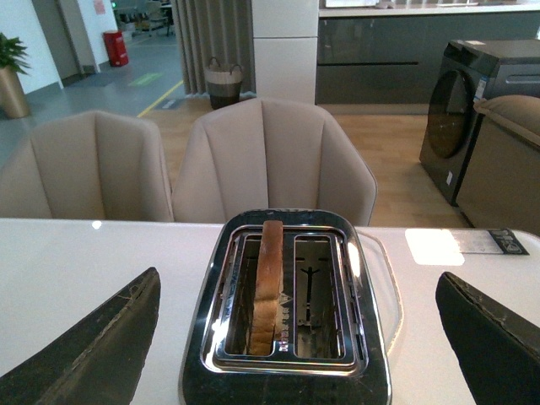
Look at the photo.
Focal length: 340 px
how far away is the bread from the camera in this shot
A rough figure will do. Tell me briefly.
Its depth is about 11 inches.
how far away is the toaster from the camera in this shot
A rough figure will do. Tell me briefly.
Its depth is about 9 inches.
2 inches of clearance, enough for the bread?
yes
